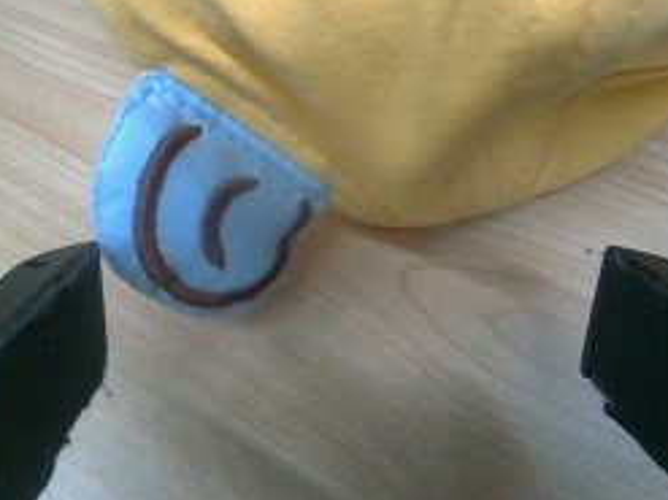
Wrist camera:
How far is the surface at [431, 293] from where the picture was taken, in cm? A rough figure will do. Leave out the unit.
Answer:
14
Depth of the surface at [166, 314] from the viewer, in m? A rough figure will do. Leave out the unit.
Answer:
0.13
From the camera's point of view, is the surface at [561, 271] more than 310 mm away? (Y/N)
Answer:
N
